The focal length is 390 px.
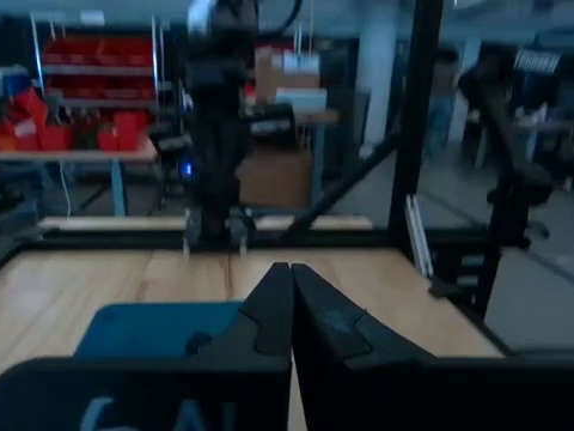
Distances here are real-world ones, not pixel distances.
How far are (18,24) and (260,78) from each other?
10.231ft

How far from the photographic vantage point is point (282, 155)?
97.20 inches

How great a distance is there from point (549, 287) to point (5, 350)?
3.024 metres

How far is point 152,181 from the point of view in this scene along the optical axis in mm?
4203

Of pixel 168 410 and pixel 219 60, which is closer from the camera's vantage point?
pixel 168 410

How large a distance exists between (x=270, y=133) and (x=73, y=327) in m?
0.366

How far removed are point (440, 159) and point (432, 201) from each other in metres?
2.176

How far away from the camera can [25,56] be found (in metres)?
3.881

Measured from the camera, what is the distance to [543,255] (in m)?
3.144

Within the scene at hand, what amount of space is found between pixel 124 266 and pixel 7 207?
10.821 feet

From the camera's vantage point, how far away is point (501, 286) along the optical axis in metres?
2.604

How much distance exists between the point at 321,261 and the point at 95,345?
0.430 metres

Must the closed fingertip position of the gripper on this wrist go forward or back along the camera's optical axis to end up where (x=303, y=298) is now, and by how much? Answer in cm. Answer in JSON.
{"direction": "back", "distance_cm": 2.5}

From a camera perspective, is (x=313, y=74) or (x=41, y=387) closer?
(x=41, y=387)

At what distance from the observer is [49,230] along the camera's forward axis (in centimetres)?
74.9

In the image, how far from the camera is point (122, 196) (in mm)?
2432

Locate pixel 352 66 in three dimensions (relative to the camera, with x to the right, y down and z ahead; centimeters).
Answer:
(73.7, -170.8, 450.9)

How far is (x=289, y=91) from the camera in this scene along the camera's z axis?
8.001ft

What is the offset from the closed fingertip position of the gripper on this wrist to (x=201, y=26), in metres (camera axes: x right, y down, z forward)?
(-0.103, -0.242, 0.339)

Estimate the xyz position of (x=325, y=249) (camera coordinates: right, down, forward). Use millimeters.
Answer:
(76, 68, 779)

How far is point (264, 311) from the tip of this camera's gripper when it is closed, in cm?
3.6

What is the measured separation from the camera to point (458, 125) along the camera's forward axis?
5807mm

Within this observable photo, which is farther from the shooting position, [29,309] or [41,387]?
[29,309]

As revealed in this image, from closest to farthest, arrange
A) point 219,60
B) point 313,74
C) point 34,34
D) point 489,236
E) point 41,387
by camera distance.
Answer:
point 41,387 → point 219,60 → point 489,236 → point 313,74 → point 34,34

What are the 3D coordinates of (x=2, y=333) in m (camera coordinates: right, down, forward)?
(-0.361, 0.150, 0.462)

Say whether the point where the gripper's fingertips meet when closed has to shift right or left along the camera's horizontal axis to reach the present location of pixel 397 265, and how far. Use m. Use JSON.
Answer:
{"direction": "right", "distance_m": 0.201}

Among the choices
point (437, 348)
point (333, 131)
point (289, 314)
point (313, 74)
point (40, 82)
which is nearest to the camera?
point (289, 314)
